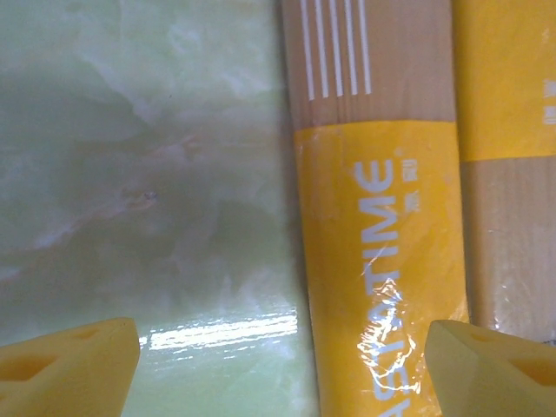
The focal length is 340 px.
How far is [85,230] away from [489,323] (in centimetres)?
19.2

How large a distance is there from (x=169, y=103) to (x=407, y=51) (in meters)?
0.10

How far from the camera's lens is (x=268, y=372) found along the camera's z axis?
15.2cm

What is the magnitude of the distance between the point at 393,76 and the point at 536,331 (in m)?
0.15

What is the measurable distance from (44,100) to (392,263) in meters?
0.14

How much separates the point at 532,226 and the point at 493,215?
2.3 cm

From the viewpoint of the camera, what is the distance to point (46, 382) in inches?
2.38

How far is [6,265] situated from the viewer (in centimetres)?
11.6

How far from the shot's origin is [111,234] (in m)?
0.13

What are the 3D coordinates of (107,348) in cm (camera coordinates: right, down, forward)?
(-3.9, 3.2, 7.8)

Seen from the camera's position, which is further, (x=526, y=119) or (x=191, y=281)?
(x=526, y=119)

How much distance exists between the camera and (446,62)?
15.5 cm

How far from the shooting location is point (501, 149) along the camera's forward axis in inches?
6.65

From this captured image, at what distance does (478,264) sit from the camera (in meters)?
0.17

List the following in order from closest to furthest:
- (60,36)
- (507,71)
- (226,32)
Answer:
(60,36) → (226,32) → (507,71)

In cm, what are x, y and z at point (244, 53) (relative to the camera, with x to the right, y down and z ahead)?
(-1.4, -6.4, 14.1)

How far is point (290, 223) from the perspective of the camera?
0.15 meters

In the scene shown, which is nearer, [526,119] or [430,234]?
[430,234]

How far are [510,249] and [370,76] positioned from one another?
11.6cm

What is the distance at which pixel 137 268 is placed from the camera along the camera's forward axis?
0.13 m

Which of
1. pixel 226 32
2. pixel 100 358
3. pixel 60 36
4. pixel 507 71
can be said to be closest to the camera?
pixel 100 358

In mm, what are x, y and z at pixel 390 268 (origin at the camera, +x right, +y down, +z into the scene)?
(45, 24, 137)

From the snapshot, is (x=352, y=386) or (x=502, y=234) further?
(x=502, y=234)
